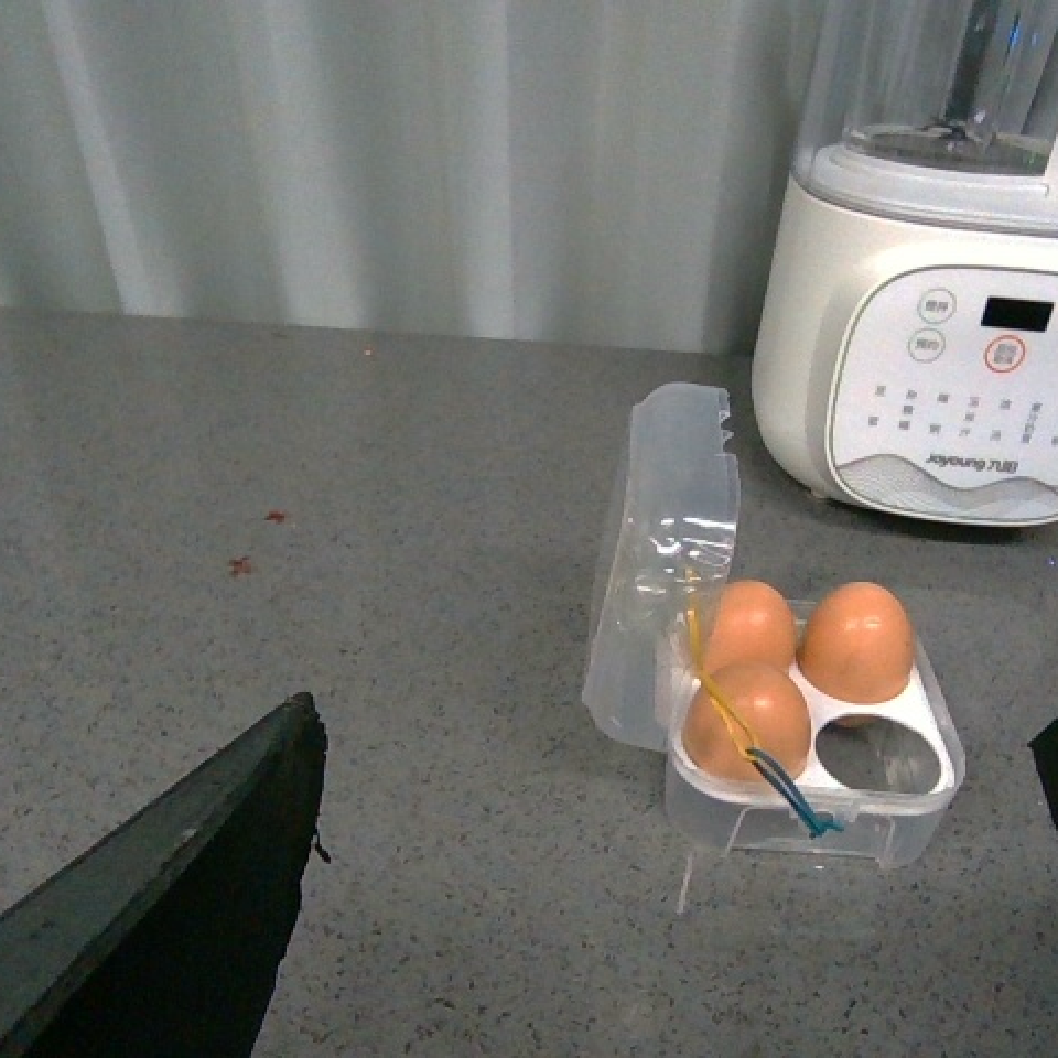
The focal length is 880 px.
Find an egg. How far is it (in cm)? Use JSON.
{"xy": [856, 649], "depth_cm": 31.5}
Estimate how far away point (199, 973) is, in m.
0.074
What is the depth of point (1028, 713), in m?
0.372
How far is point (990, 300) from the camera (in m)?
0.402
